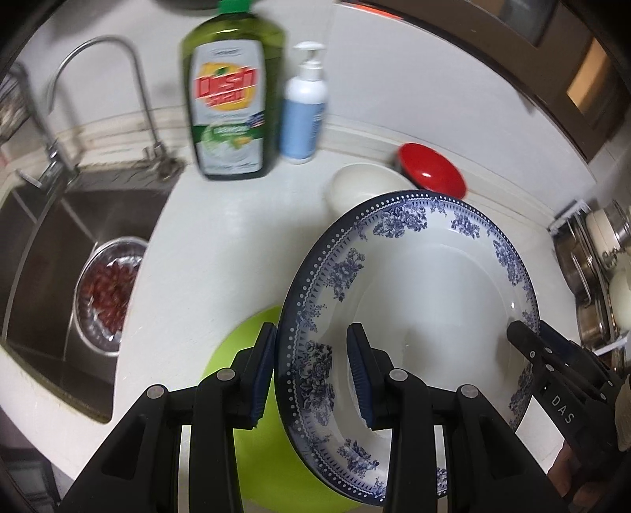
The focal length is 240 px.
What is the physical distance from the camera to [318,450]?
0.317 ft

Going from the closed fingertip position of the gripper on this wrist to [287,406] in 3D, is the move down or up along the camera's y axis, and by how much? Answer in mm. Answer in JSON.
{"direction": "down", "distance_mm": 30}

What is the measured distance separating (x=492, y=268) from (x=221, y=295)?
25.4 centimetres

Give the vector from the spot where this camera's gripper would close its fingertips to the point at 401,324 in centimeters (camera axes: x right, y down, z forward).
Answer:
(5.7, 0.1, 1.5)

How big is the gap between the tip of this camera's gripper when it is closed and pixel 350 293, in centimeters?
3.0

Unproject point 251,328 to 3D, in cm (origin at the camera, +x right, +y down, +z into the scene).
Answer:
(-5.4, 5.3, 20.5)

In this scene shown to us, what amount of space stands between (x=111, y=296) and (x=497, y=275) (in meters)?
0.538

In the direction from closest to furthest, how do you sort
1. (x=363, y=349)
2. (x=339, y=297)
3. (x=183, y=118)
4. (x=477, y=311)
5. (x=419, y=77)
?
(x=363, y=349), (x=339, y=297), (x=477, y=311), (x=419, y=77), (x=183, y=118)

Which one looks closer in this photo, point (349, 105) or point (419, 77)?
point (419, 77)

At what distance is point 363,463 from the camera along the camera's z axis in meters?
0.100

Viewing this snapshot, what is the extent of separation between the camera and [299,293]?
118 mm

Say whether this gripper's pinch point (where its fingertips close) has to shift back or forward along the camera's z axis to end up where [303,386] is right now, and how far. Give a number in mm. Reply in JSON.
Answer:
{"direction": "back", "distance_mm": 24}

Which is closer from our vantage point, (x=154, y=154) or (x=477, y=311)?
(x=477, y=311)

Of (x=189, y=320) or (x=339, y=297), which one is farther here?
(x=189, y=320)

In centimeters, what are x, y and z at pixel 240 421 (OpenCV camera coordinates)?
(-2.3, 4.9, 6.5)

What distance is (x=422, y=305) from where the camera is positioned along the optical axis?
0.151 m

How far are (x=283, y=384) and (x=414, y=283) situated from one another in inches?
4.08

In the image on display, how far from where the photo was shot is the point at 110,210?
33.2 centimetres

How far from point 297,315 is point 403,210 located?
0.308 feet

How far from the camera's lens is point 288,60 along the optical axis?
0.769 feet

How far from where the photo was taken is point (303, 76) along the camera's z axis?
21.9 centimetres

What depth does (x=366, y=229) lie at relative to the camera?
0.450 ft

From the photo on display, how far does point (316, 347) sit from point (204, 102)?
248mm

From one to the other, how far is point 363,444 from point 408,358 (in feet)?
0.205

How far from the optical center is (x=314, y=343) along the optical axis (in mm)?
115

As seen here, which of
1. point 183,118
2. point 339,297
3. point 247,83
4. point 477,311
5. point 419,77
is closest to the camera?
point 339,297

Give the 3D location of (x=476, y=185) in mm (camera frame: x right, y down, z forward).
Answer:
(334, -169, 390)
